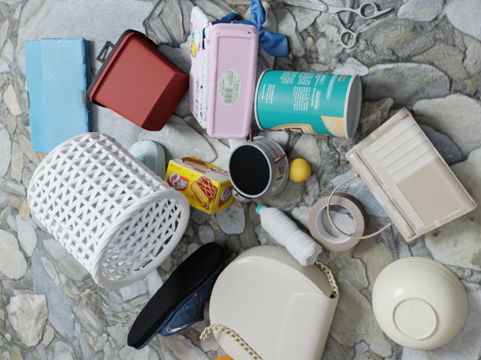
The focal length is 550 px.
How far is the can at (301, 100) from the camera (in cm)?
86.3
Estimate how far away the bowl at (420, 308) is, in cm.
86.2
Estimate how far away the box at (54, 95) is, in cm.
108.5
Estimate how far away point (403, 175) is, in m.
0.817
